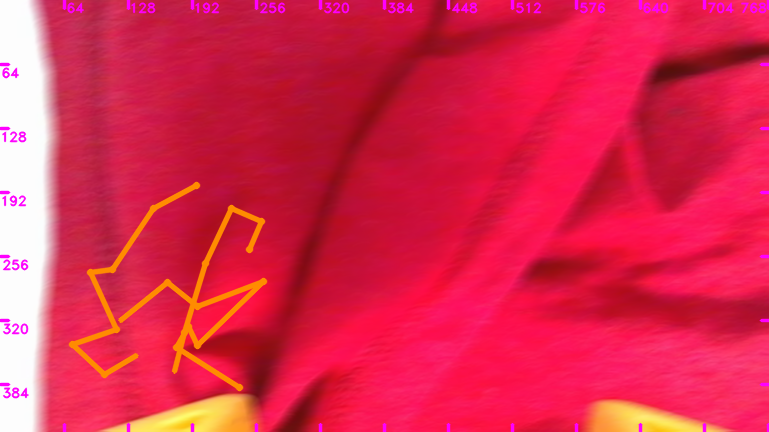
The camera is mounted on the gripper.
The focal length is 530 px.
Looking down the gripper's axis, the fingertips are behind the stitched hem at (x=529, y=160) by 0.076 m.
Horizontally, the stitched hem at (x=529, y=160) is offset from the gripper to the right.
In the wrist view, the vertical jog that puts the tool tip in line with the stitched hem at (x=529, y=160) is 0.024 m up.
